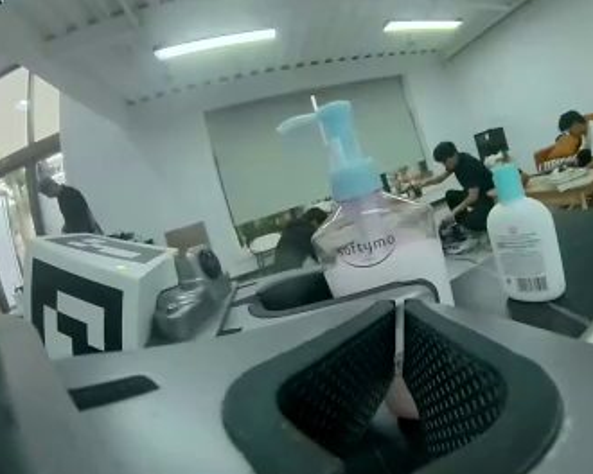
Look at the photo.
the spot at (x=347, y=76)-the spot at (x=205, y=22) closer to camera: the spot at (x=205, y=22)
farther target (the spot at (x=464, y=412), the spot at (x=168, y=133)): the spot at (x=168, y=133)
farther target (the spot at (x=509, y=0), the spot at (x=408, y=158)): the spot at (x=408, y=158)
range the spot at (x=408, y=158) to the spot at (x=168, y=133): 3.93 meters
